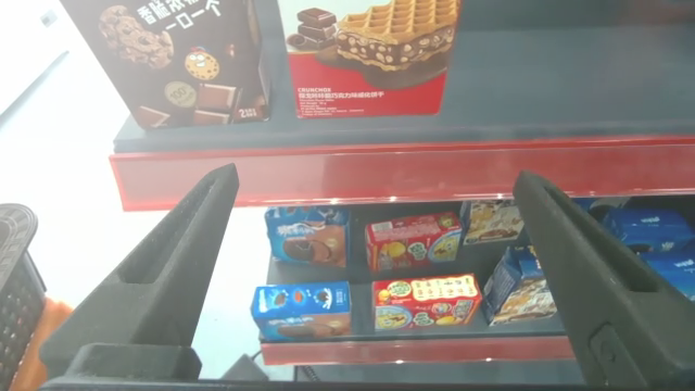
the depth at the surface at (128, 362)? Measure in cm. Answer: 6.3 centimetres
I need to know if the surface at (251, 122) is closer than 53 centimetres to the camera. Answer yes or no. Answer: Yes
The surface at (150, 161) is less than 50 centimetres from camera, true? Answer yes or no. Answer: Yes
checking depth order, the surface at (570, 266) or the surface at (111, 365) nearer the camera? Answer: The surface at (111, 365)
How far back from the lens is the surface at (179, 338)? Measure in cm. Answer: 8.5 centimetres
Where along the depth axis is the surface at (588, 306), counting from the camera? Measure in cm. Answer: 8.7 centimetres
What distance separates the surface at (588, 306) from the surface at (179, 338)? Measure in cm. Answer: 10.0 centimetres
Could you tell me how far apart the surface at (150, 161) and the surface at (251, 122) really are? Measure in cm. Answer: 7.5 centimetres
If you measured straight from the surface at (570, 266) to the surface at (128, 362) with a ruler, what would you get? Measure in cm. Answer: 10.4 centimetres
